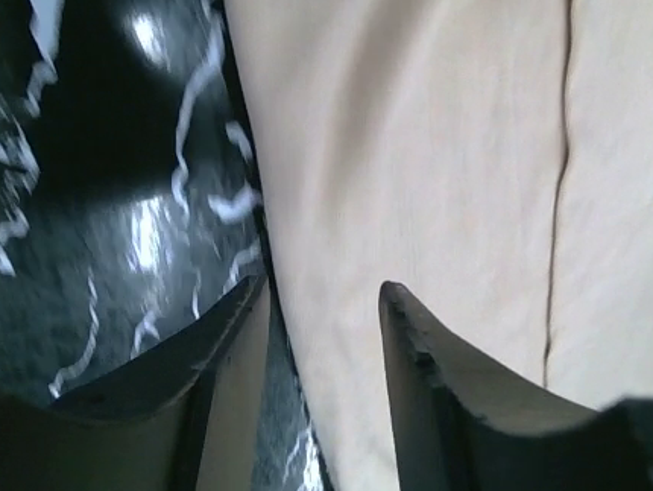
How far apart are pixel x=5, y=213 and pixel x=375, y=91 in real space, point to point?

4.4 inches.

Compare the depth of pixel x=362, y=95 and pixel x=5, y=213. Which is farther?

Pixel x=362, y=95.

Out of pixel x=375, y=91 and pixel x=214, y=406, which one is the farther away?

Pixel x=375, y=91.

